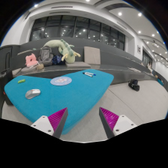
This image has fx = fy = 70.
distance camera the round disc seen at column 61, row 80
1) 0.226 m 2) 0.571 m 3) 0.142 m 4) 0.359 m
2
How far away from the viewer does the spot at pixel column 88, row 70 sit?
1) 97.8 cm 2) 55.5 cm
1
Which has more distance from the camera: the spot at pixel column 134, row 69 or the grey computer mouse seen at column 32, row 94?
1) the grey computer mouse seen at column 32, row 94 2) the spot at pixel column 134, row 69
2
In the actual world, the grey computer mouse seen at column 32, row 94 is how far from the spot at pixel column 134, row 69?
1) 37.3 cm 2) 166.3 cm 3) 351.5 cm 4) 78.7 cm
3
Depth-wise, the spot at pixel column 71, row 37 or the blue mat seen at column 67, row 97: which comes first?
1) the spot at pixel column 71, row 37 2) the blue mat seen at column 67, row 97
2
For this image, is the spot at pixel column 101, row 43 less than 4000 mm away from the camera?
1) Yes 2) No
1
